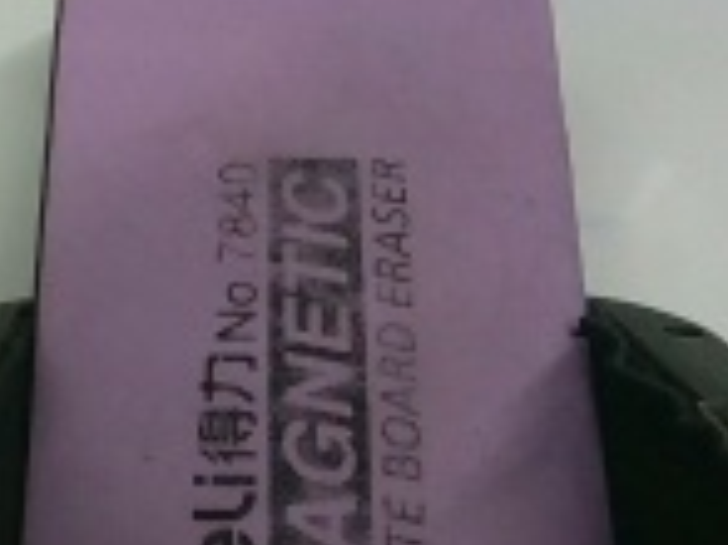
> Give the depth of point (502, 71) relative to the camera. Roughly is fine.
~10 cm
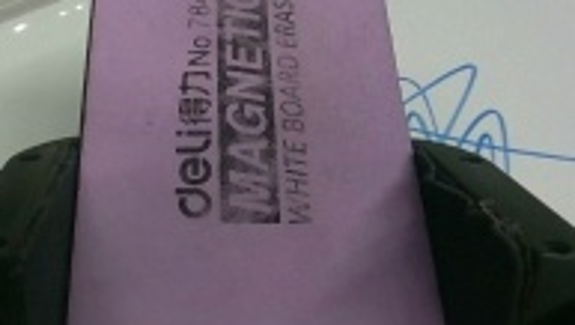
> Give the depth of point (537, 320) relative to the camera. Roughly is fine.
~7 cm
